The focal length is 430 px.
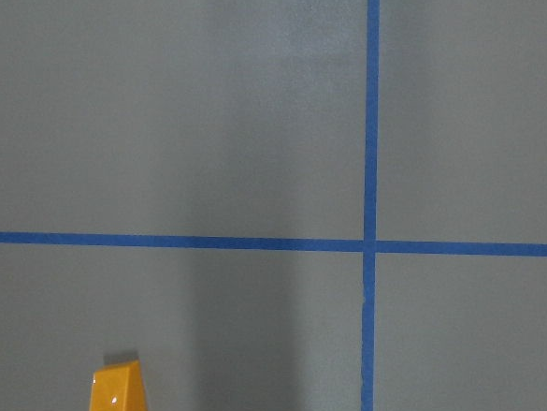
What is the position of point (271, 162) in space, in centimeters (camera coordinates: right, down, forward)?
(-0.2, -3.6, 36.3)

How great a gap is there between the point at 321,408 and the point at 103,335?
7.65 inches

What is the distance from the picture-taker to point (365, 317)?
349 mm

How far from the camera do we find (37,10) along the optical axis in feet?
1.291

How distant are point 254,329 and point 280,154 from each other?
14.7 cm

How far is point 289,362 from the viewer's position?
1.166 ft

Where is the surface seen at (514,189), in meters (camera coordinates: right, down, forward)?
(0.191, -0.013, 0.338)

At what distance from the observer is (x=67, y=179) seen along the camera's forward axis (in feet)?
1.261

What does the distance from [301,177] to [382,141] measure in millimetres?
73

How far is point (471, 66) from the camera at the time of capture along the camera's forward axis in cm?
34.5

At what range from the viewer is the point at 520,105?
0.340 m

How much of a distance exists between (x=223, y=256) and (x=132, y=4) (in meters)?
0.235

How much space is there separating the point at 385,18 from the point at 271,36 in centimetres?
9.6

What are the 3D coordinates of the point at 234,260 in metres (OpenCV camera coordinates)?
(-0.033, 0.046, 0.364)

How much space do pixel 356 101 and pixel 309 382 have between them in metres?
0.234

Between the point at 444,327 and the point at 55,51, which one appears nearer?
the point at 444,327

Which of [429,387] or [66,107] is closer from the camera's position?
[429,387]

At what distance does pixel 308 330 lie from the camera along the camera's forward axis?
35.5cm

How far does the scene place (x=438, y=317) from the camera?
1.123ft

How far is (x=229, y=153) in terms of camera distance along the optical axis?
0.368 metres

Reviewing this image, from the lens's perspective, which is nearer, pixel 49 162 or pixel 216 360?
pixel 216 360
